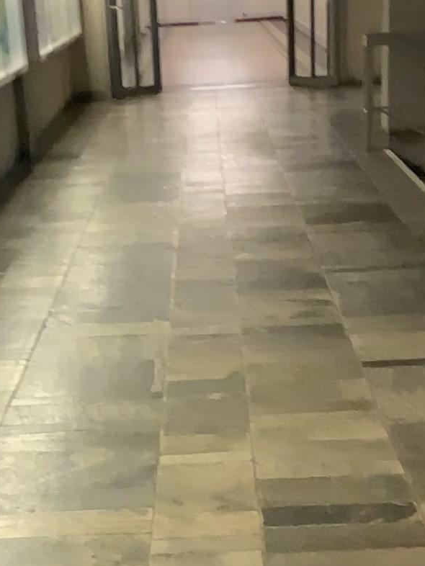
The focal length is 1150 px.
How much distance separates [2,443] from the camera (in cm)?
382

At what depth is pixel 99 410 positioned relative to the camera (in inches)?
160

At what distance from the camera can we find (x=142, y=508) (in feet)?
10.8

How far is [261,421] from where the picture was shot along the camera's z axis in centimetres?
389

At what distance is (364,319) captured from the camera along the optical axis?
491 centimetres

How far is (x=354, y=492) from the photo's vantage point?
3.34 m

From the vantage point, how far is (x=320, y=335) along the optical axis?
4.74m
